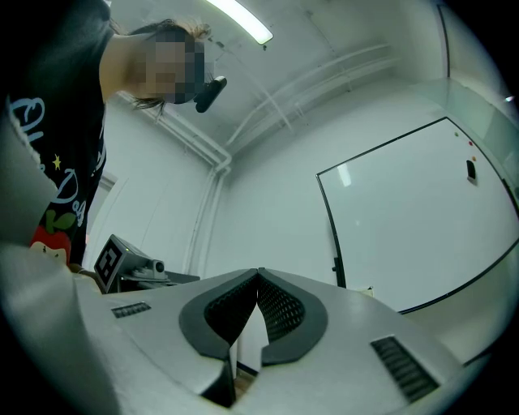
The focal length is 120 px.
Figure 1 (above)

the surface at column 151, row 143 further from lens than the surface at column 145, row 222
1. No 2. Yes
2.
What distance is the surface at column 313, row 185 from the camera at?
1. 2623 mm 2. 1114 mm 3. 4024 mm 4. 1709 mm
2.
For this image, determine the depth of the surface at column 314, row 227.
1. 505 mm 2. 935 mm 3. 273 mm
2.
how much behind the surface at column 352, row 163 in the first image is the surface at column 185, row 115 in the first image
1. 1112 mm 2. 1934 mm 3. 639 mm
1.
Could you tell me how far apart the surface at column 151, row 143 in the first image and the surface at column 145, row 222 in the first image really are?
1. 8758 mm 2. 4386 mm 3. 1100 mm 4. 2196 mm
3.
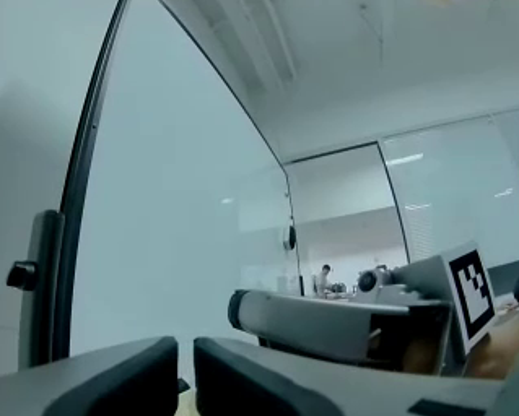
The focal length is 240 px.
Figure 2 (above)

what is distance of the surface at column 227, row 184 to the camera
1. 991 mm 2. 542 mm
2.
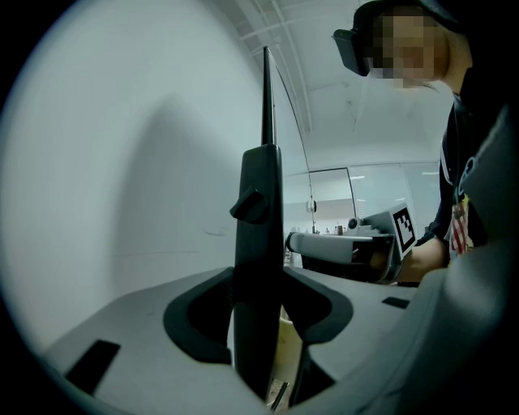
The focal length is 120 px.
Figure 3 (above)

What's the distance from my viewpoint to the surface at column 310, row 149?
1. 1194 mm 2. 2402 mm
2.
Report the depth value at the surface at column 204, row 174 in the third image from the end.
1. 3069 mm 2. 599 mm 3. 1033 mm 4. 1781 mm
4.
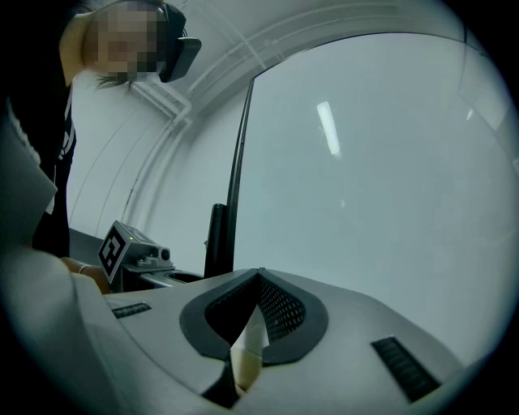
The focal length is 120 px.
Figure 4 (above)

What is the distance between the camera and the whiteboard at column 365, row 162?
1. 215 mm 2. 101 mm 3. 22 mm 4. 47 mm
2.
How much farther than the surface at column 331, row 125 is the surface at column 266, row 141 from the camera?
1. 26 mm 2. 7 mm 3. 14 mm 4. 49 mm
4.
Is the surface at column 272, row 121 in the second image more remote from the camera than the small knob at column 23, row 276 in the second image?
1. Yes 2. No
1.
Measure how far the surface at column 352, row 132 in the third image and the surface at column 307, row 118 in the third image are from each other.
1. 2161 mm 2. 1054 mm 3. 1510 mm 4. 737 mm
2.
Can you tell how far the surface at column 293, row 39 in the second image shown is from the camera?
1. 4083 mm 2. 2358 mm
2.
